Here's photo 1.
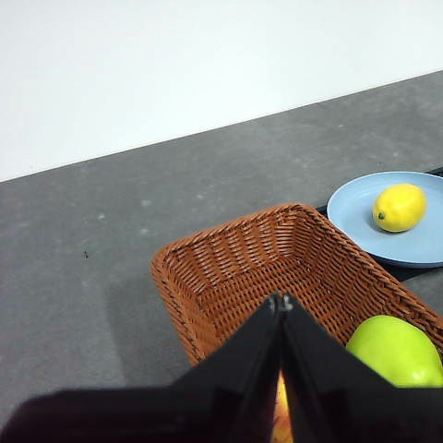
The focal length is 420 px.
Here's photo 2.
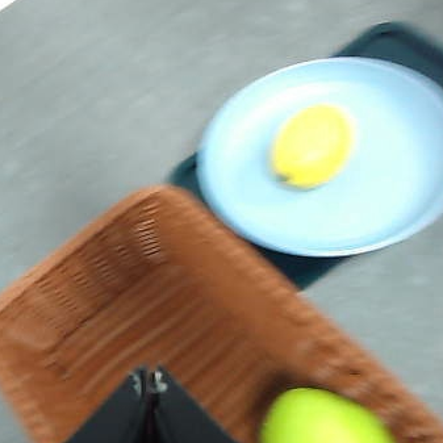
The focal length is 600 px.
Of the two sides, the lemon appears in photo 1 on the right.
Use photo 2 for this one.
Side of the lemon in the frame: right.
